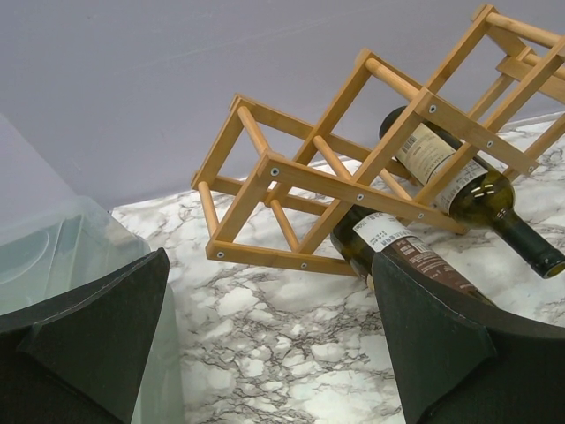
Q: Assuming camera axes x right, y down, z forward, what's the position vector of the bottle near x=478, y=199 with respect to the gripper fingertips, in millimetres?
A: [224, -38, 239]
